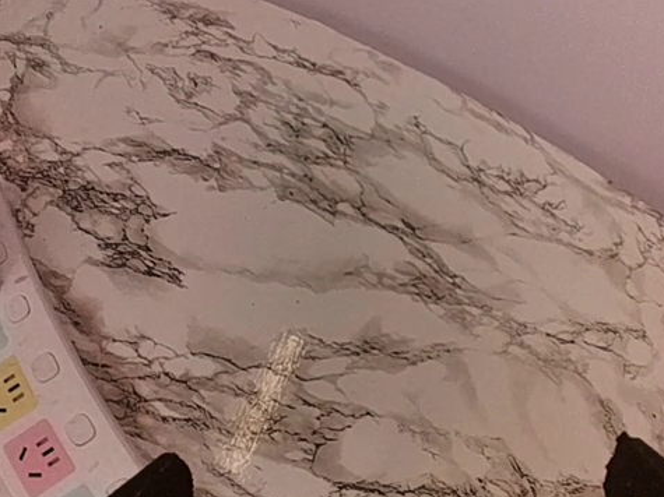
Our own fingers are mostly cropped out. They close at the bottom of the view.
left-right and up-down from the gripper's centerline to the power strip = Left: 17.9 centimetres / down: 9.9 centimetres.
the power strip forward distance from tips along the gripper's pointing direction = 7.1 centimetres.
